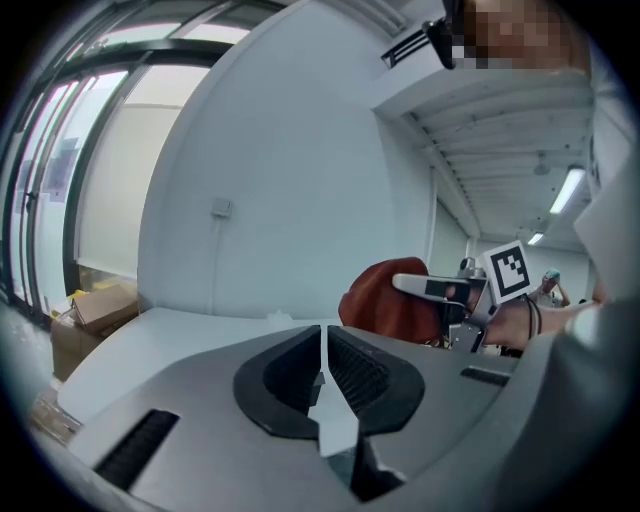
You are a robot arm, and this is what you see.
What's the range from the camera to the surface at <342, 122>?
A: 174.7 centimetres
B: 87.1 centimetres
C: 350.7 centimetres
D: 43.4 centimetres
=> B
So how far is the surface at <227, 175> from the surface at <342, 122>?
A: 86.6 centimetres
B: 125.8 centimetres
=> A
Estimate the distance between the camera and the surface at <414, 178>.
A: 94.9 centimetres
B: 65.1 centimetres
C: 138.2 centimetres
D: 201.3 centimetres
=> C
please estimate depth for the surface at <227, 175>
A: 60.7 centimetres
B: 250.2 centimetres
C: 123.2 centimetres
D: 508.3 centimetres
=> A
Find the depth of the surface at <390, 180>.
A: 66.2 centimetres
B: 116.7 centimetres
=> B
